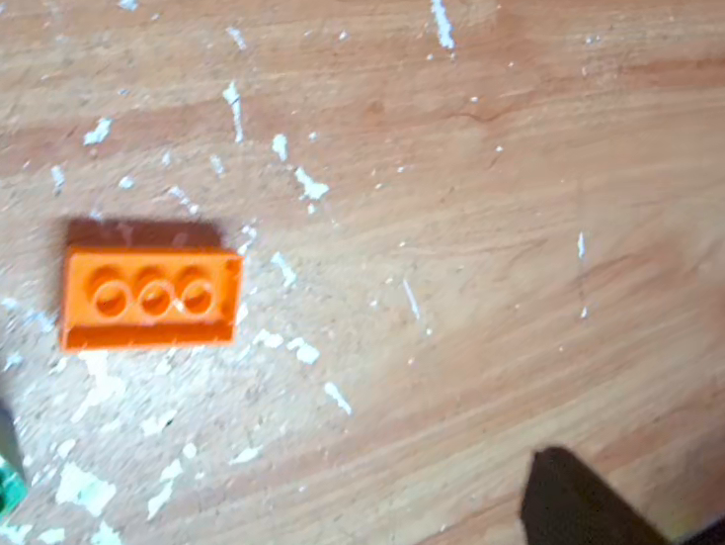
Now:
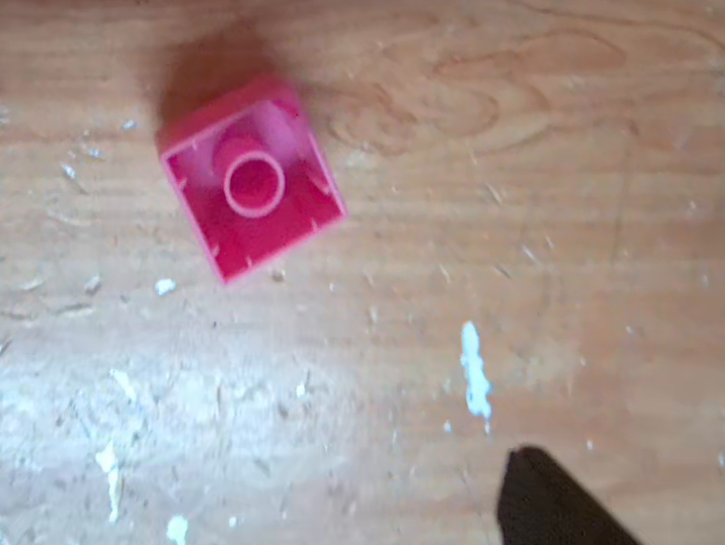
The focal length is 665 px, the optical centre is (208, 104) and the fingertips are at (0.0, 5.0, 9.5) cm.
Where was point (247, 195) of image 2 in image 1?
out of view
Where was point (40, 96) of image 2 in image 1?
out of view
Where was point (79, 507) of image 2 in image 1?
[216, 133]
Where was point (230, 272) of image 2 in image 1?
out of view
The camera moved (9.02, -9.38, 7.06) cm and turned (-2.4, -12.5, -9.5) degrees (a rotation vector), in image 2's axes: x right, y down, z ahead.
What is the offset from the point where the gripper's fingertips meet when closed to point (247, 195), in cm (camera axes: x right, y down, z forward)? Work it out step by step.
In image 1: out of view, so can't triangulate
Estimated depth ≈ 14.5 cm
Right of the camera ≈ 0.9 cm
Down from the camera ≈ 1.8 cm
Offset = (right, down, depth) − fingertips = (0.9, 1.8, 14.5) − (0.0, 5.0, 9.5) = (0.9, -3.2, 5.0) cm
Between the fingers? no
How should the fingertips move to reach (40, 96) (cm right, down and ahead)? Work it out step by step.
In image 1: out of view, so can't triangulate
Estimated depth ≈ 15.5 cm
Right of the camera = (x − centre x) × depth ÷ focal length = (40 − 208) × 15.5 ÷ 665 = -3.9 cm
Down from the camera = (y − centre y) × depth ÷ focal length = (96 − 104) × 15.5 ÷ 665 = -0.2 cm
Offset = (right, down, depth) − fingertips = (-3.9, -0.2, 15.5) − (0.0, 5.0, 9.5) = (-3.9, -5.2, 6.0) cm
Between the fingers? no
